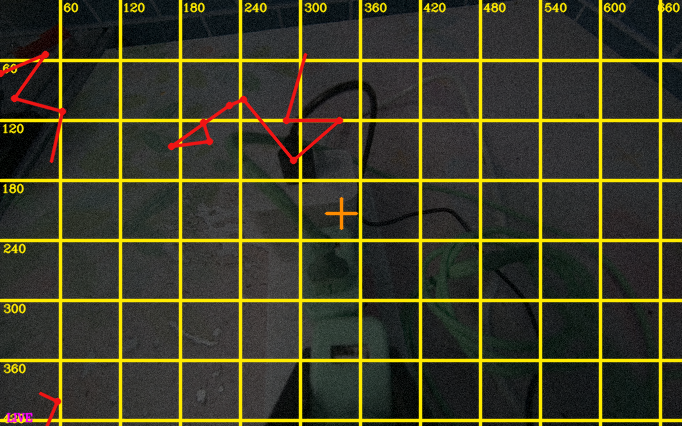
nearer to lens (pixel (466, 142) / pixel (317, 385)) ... pixel (317, 385)
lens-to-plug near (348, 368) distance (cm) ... 7.4
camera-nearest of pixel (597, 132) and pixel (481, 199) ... pixel (481, 199)
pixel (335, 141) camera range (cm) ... 25.3
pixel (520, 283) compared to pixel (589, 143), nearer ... pixel (520, 283)
